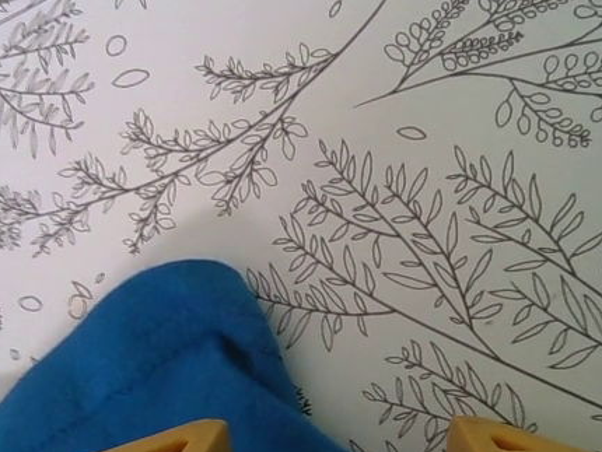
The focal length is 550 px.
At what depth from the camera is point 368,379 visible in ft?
0.337

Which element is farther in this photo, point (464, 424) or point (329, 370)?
point (329, 370)

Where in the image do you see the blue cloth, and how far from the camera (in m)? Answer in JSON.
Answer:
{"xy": [168, 374], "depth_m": 0.111}

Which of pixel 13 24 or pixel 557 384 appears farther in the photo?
pixel 13 24

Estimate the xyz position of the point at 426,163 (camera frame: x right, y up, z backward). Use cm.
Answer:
(2.4, 1.2, -10.4)

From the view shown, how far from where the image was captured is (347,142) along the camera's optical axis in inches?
4.42

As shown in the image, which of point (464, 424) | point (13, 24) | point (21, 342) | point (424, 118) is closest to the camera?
point (464, 424)

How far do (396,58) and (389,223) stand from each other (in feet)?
0.110

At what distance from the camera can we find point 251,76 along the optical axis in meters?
0.126

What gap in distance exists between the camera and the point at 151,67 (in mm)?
140

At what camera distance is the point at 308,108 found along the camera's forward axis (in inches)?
4.63

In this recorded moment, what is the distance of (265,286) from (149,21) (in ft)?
0.249

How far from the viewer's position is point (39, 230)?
149 mm

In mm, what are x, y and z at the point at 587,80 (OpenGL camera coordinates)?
(50, 25, -93)

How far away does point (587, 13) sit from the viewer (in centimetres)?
9.5

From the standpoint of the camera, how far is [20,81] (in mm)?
161

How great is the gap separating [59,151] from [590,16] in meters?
0.128

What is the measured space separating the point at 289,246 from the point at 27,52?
10.4cm
